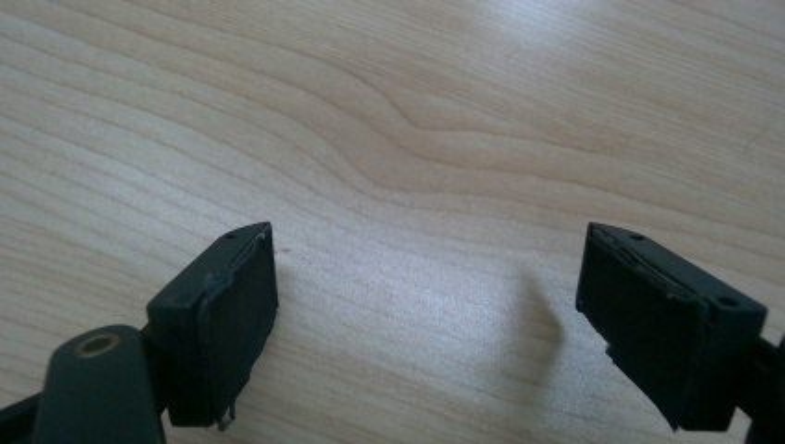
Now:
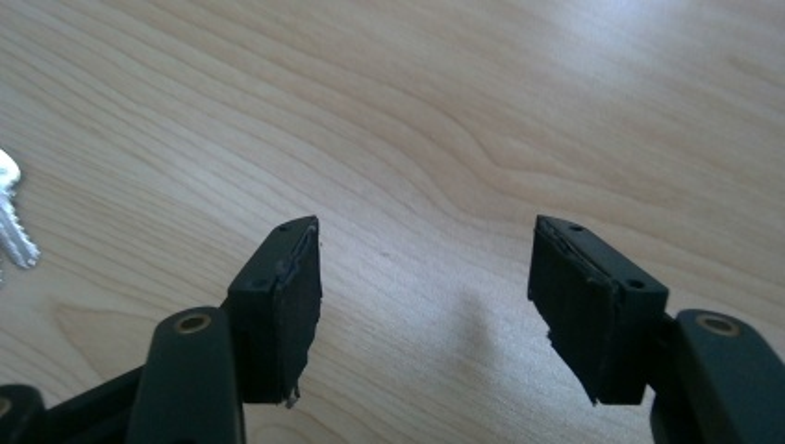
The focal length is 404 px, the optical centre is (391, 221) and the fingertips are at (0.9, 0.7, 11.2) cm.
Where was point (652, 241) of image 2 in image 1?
[602, 195]
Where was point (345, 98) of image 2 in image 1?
[225, 67]
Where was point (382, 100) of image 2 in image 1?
[271, 65]
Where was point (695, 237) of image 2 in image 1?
[646, 186]
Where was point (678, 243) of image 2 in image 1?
[630, 194]
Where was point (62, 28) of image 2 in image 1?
out of view
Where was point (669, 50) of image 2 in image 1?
out of view
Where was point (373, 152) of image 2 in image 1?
[263, 127]
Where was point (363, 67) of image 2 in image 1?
[246, 28]
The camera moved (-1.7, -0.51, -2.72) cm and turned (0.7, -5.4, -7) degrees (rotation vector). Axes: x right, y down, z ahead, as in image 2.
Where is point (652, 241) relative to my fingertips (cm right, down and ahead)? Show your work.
Same point in image 1: (602, 195)
Lens distortion: small
With the camera's turn undone = (602, 195) rotated by (-0.7, 5.4, 7) degrees = (654, 228)
Disparity in y = 228 - 241 = -13 px
Pixels from centre = 228 - 221 = 7 px
Depth = (focal length * move down - pixels from centre * move ahead) / disparity = (404 * (-0.51) - 7 * (-2.72)) / (-13) = (-206.04 - (-19.04)) / (-13) = -187 / (-13) = 14.4 cm
Right of the camera = (x - centre x) * depth / focal length = (652 - 391) * 14.4 / 404 = 9.3 cm
Down from the camera = (y - centre y) * depth / focal length = (241 - 221) * 14.4 / 404 = 0.7 cm
From the fingertips = (right, down, depth) - fingertips = (9.3, 0.7, 14.4) - (0.9, 0.7, 11.2) = (8.4, 0.0, 3.2) cm
Is that point where the fingertips would close? no
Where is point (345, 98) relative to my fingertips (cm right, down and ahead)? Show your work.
Same point in image 1: (225, 67)
Lens distortion: small
With the camera's turn undone = (225, 67) rotated by (-0.7, 5.4, 7) degrees = (287, 61)
Disparity in x = 287 - 345 = -58 px
Pixels from centre = 287 - 391 = -104 px
Depth = (focal length * move right - pixels from centre * move ahead) / disparity = (404 * (-1.7) - (-104) * (-2.72)) / (-58) = (-686.8 - 282.88) / (-58) = -969.68 / (-58) = 16.7 cm
Right of the camera = (x - centre x) * depth / focal length = (345 - 391) * 16.7 / 404 = -1.9 cm
Down from the camera = (y - centre y) * depth / focal length = (98 - 221) * 16.7 / 404 = -5.1 cm
From the fingertips = (right, down, depth) - fingertips = (-1.9, -5.1, 16.7) - (0.9, 0.7, 11.2) = (-2.8, -5.8, 5.5) cm
Is that point where the fingertips would close? no
